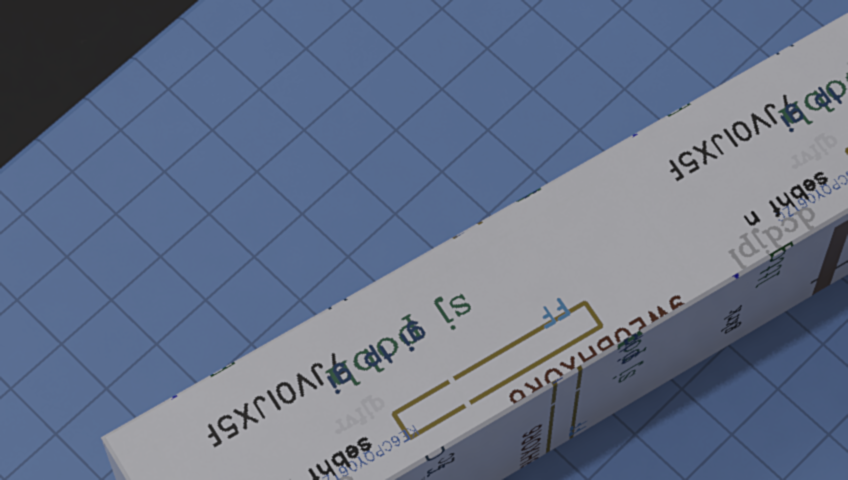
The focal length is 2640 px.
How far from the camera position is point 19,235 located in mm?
617

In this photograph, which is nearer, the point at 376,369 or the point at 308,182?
the point at 376,369

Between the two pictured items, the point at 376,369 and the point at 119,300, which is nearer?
the point at 376,369

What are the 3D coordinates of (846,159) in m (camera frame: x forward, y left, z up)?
(0.574, -0.092, 0.018)

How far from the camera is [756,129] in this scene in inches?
22.72

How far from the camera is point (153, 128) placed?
0.628 metres

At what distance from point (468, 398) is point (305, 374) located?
0.114ft

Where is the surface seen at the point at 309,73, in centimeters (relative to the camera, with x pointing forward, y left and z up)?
(63.4, 2.8, 4.0)

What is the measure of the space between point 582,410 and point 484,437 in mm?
33

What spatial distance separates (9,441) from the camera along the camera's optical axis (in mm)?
597

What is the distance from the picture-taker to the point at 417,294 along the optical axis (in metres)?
0.562

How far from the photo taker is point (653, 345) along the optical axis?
0.571 m

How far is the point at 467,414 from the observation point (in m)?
0.551

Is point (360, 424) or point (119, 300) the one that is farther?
point (119, 300)

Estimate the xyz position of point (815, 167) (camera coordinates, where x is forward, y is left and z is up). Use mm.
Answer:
(573, -85, 16)

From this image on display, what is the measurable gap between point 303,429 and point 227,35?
12.7cm

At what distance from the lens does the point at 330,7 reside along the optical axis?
64.1 centimetres

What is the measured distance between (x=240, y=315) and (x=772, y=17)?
0.488ft

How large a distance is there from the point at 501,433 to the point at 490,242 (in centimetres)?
4.1

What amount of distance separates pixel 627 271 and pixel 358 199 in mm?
83

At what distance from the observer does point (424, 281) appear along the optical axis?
0.563 meters
